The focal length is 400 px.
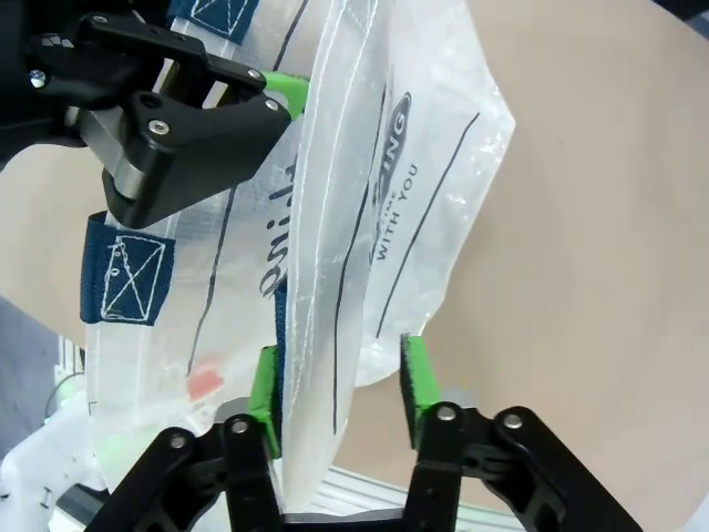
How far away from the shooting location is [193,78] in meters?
0.11

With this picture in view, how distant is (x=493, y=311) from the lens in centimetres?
35.9

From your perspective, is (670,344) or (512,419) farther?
(670,344)

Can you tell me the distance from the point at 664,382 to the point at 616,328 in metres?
0.11

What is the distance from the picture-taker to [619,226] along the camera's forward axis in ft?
1.08

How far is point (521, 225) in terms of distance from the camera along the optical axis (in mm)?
344

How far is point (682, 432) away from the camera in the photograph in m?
0.35

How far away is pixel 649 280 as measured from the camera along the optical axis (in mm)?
333

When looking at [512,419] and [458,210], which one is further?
[458,210]

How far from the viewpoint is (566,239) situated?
1.116 feet

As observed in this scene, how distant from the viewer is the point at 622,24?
0.959 feet

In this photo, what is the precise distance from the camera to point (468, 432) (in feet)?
0.32

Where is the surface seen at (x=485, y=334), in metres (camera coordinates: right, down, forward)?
(0.124, 0.057, 0.363)

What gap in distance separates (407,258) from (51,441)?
65.8 centimetres

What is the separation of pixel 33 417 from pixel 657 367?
3008mm

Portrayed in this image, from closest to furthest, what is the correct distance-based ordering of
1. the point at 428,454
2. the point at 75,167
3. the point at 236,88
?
the point at 428,454 < the point at 236,88 < the point at 75,167

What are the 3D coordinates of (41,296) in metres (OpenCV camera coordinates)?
(-0.432, 0.032, 0.431)

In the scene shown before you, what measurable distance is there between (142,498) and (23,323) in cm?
253.7

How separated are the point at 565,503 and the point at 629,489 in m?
0.49

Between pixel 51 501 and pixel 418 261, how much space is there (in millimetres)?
661

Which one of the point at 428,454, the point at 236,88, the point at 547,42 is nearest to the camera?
the point at 428,454

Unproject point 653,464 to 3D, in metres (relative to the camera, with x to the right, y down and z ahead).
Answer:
(0.378, 0.242, 0.364)

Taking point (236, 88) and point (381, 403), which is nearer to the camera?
point (236, 88)
